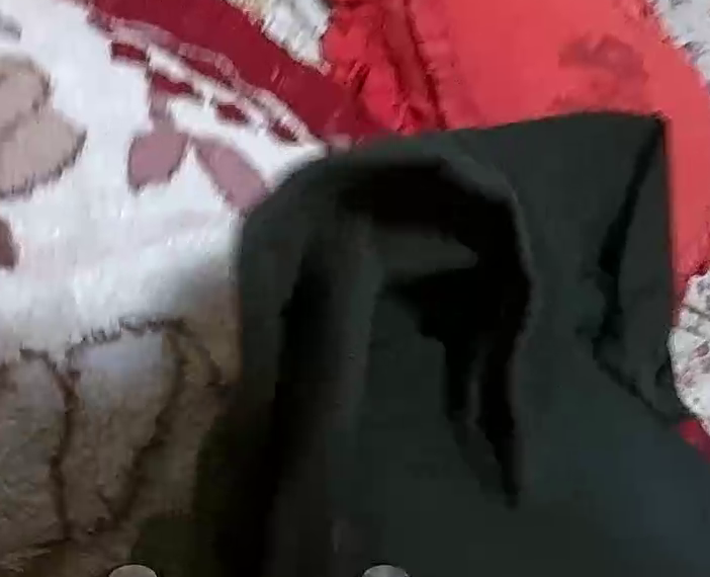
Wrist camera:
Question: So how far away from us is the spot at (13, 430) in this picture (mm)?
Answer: 135 mm

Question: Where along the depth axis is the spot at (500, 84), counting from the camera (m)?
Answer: 0.395 m

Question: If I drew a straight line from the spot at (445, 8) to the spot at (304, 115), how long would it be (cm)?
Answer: 14.9 cm

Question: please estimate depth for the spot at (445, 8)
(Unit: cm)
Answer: 39.6 cm

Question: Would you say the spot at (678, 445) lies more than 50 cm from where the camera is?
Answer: No

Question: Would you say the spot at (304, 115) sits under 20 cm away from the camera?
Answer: No

